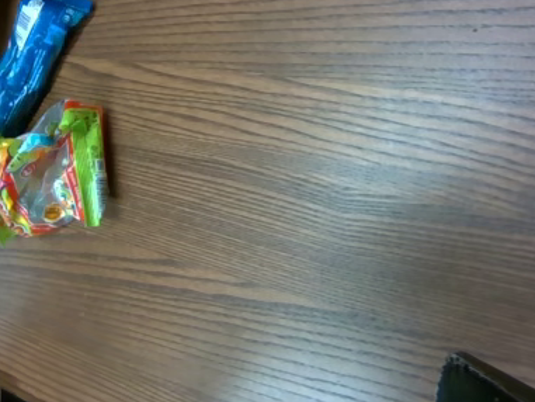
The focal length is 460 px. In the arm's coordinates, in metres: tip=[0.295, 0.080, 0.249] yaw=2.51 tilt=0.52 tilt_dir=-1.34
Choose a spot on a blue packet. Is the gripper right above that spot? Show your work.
Blue packet: pixel (52, 11)
Where the gripper would land: (360, 222)
Gap right in the picture ~ -0.259 m
Gap up in the picture ~ 0.174 m
Picture right, in the arm's axes = (cos(yaw), sin(yaw)) = (cos(2.51), sin(2.51)) = (-0.807, 0.590)
Picture up, in the arm's axes = (-sin(yaw), cos(yaw)) = (-0.590, -0.807)
Move = gap right * picture right + gap up * picture up = -0.259 * (-0.807, 0.590) + 0.174 * (-0.590, -0.807) = (0.106, -0.293) m
Target = tip + move = (0.295, 0.080) + (0.106, -0.293) = (0.401, -0.213) m
Distance to move = sqrt(0.106**2 + (-0.293)**2) = 0.312 m
Lined up (within 0.02 m)? 0.312 >= 0.02, so no
